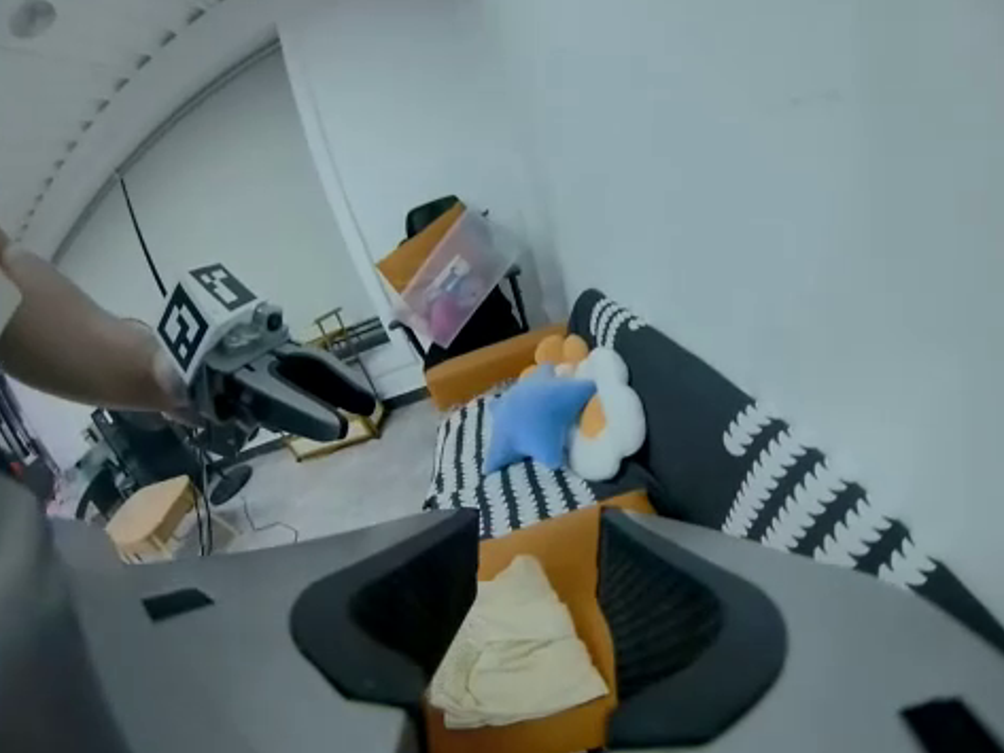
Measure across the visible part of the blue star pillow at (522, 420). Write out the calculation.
True size ≈ 22.1 cm
Opposite edges: (490, 418), (573, 424)
Apparent size = √((573 − 490)² + (424 − 418)²) = 83 px
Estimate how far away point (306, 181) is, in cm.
148.9
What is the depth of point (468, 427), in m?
1.043
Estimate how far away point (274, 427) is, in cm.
21.0
